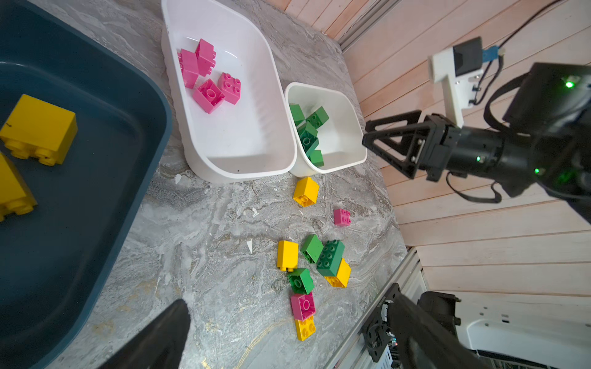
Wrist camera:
In the wrist-mounted camera's picture, how far above or below the tool's aim does the white plastic tub at <239, 141> appear in inches? Use a full sentence.
The gripper's vertical error to the white plastic tub at <239, 141>, expressed in its own frame, is 0.1 inches up.
From the gripper's perspective, how far above or below its aim is the pink cube at <228, 83> in inches? Use a full sentence.
The gripper's vertical error to the pink cube at <228, 83>, expressed in its own frame, is 3.2 inches up.
What's the straight-line gap from fingertip to the yellow cube at <306, 187> in inches? Use a full sentence.
The yellow cube at <306, 187> lies roughly 11.4 inches from the fingertips.
From the tips of the fingers, how far forward along the approach axis is the white plastic tub at <239, 141> in inches? Use a full sentence.
The approach depth from the fingertips to the white plastic tub at <239, 141> is about 10.8 inches.
How far should I advance the hand so its fingertips are level with the pink cube at <228, 83> in inches? Use a full sentence.
Moving straight along its axis, the tool tip reaches the level of the pink cube at <228, 83> after 11.8 inches.
